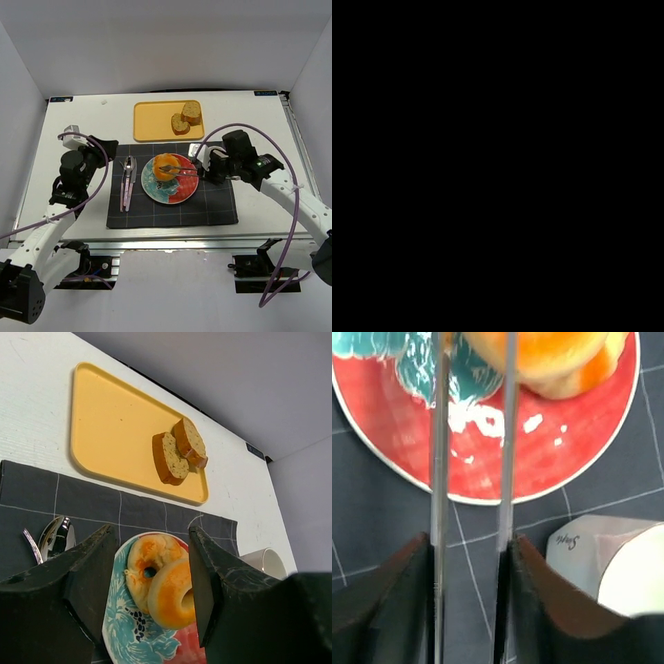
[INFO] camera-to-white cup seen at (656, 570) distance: 23.5 cm
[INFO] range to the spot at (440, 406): 28.5 cm
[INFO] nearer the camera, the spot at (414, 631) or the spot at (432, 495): The spot at (414, 631)
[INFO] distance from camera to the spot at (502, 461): 29.4 cm
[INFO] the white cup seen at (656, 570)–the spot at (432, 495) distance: 14.8 cm
